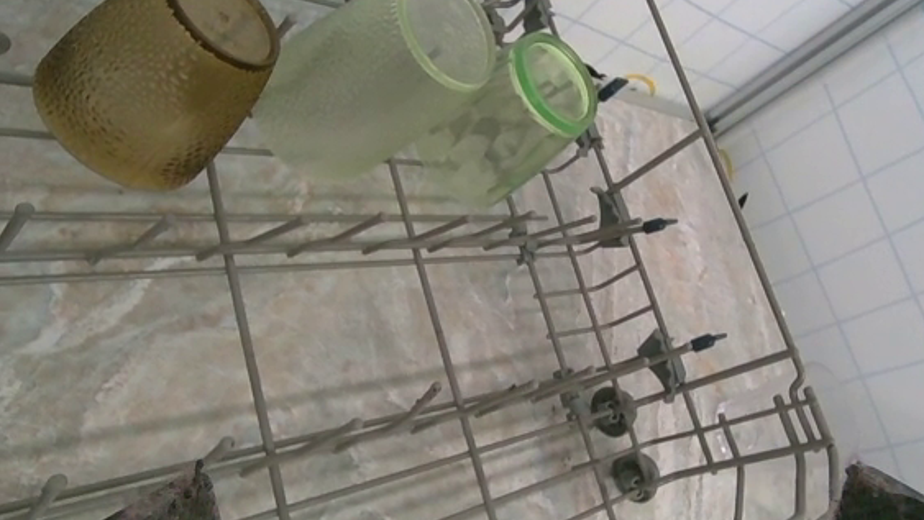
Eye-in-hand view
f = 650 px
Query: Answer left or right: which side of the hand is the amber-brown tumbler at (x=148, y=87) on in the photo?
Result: Left.
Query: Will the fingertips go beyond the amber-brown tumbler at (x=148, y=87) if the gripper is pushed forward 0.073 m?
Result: Nope.
